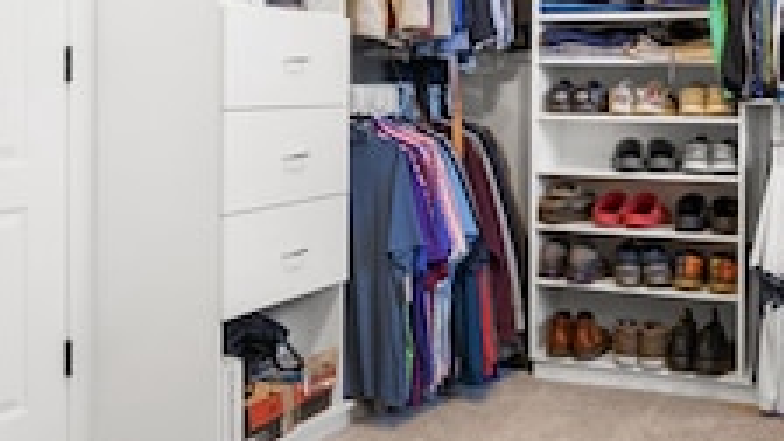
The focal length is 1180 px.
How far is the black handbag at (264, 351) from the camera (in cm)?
325.4
